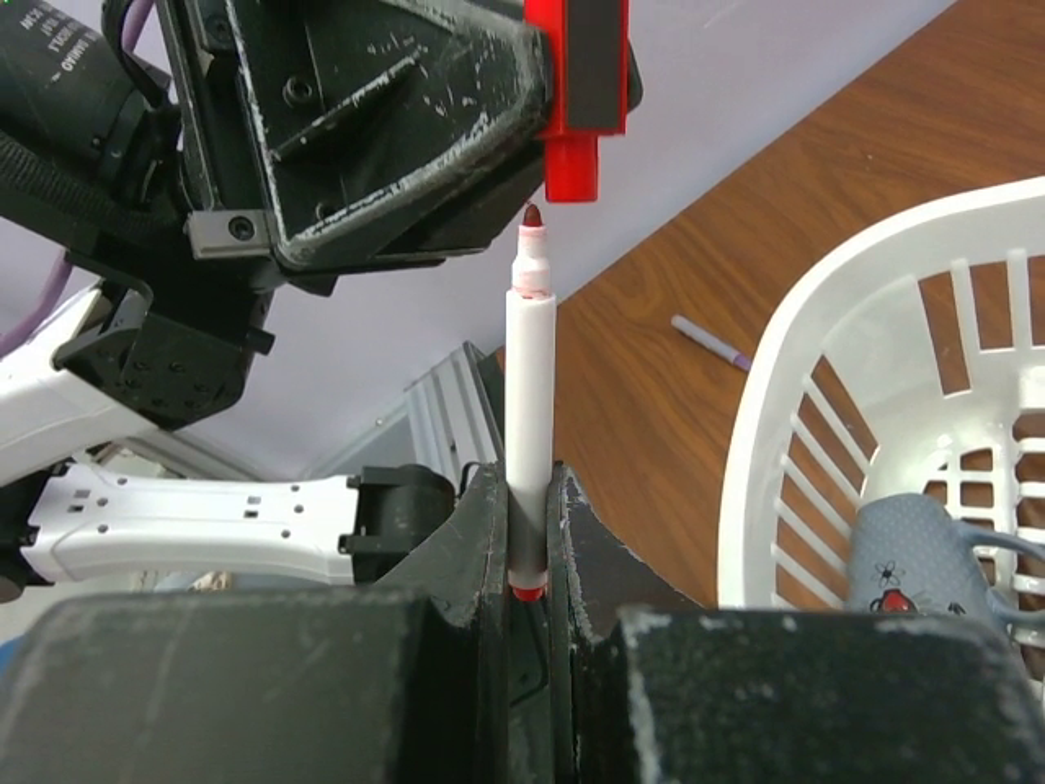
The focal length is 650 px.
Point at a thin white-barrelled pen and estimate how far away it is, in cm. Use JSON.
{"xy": [531, 302], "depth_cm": 11.0}
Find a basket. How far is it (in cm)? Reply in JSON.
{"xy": [898, 376], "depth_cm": 34.9}
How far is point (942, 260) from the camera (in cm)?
29.9
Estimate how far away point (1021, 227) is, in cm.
27.4
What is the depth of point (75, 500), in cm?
39.3
